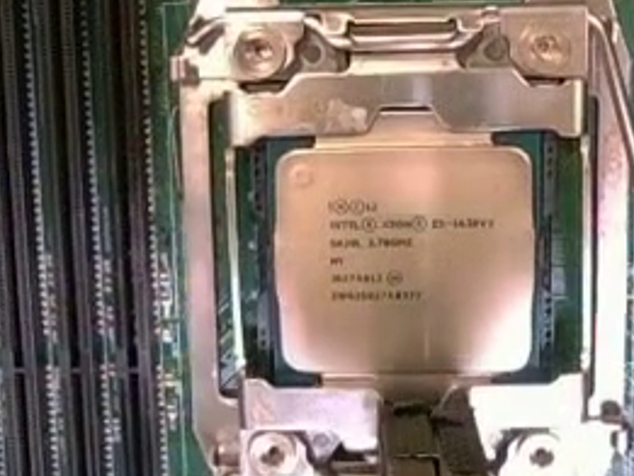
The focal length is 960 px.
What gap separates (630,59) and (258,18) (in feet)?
0.20

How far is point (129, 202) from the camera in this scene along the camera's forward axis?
167 millimetres

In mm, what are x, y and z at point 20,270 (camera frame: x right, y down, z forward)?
(-52, 6, 170)

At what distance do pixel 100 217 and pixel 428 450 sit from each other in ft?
0.23

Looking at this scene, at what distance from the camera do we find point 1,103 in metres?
0.16

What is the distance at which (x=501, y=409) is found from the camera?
0.16m

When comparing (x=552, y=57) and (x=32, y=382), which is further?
(x=32, y=382)

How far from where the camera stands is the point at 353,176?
6.17 inches

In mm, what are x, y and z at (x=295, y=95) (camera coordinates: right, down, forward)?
(-3, -23, 156)

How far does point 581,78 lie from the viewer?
0.499 feet

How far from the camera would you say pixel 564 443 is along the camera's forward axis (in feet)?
0.55

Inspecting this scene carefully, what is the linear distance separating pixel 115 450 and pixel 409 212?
70mm

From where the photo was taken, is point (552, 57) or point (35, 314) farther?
point (35, 314)

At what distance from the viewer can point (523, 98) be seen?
6.01 inches

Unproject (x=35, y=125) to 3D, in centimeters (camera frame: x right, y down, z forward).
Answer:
(-4.9, -2.0, 16.7)

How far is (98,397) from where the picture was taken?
0.17 m

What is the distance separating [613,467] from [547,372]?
2.4 centimetres

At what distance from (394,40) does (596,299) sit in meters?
0.06

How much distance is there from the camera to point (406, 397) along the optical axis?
16.4 cm

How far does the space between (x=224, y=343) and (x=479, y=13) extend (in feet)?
0.23
